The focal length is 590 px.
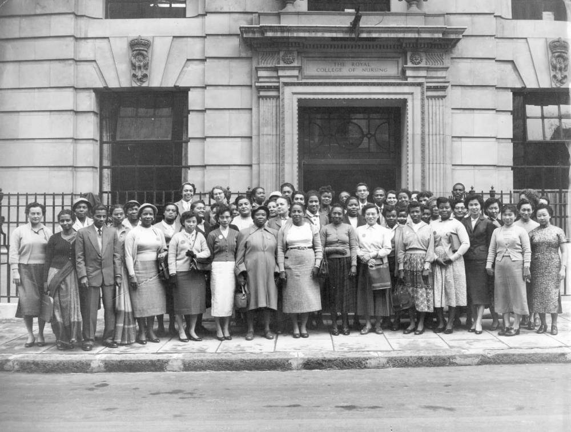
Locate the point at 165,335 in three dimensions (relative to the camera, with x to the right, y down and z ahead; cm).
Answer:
(-182, 181, 901)

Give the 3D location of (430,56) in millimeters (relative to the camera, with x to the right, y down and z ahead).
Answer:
(3204, -3525, 13109)

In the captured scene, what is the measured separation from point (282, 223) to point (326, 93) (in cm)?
493

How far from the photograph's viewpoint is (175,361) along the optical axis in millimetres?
7484

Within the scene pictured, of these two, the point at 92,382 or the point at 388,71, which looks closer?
the point at 92,382

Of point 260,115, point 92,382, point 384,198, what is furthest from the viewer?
point 260,115

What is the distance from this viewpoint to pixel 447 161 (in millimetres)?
13086

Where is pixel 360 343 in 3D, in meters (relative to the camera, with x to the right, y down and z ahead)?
(1.04, 1.78, 8.27)

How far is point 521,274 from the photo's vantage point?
8664 millimetres

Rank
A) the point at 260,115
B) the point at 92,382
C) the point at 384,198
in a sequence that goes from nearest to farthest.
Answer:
the point at 92,382 → the point at 384,198 → the point at 260,115

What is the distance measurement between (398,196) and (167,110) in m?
6.45

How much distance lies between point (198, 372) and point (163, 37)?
869 centimetres

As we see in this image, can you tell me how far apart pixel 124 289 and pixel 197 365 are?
1.70 m

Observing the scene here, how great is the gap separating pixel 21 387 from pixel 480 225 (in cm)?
661

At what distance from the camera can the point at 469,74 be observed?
1322 cm

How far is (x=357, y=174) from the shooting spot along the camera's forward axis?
14094 mm

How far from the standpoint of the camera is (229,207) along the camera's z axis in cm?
900

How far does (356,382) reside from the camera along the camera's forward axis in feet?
21.9

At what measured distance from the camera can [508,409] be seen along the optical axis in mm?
5445

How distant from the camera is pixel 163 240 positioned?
8.59 meters

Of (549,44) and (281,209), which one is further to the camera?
(549,44)

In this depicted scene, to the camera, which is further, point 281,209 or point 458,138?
point 458,138

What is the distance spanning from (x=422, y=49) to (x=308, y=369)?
838 centimetres
